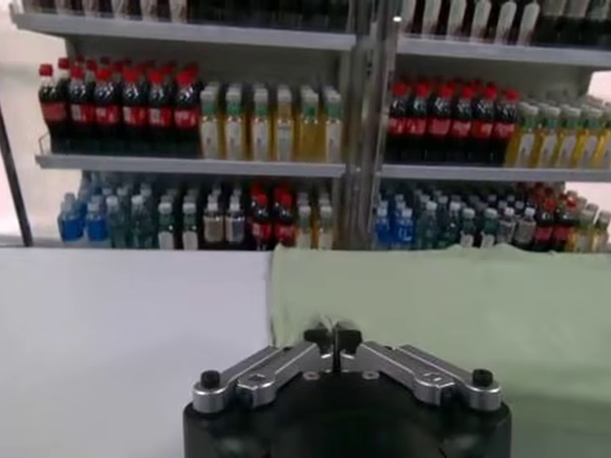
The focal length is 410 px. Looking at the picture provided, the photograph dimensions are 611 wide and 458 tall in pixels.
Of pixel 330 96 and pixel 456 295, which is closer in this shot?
pixel 456 295

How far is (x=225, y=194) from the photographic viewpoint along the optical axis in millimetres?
1365

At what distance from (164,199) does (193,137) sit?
0.754ft

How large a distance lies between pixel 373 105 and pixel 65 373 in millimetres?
943

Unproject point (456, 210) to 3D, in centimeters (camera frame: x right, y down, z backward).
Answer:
(48.6, -5.8, -132.4)

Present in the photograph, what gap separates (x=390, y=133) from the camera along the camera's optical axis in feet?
4.014

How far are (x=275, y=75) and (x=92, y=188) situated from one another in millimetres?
711

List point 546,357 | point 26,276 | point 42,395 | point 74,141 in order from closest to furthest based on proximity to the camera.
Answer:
point 42,395
point 546,357
point 26,276
point 74,141

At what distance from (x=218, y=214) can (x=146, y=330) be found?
0.878m

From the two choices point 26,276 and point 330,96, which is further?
point 330,96

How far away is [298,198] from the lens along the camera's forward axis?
1.357 metres

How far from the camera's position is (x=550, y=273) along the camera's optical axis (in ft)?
1.798

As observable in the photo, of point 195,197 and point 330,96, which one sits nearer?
point 330,96

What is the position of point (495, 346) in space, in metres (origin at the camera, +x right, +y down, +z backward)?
(0.191, 0.118, -0.408)

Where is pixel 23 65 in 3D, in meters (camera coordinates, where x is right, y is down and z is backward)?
(-1.053, -0.608, -1.530)

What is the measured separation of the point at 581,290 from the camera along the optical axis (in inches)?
20.25

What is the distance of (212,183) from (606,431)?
1.290 meters

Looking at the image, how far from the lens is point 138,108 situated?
1.127 metres

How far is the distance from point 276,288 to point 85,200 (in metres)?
1.033

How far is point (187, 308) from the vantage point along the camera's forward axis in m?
0.437

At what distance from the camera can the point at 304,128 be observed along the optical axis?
1.198 metres

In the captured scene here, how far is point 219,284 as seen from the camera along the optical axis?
1.582 feet

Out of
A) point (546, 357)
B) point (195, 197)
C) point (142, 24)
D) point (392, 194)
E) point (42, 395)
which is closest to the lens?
point (42, 395)
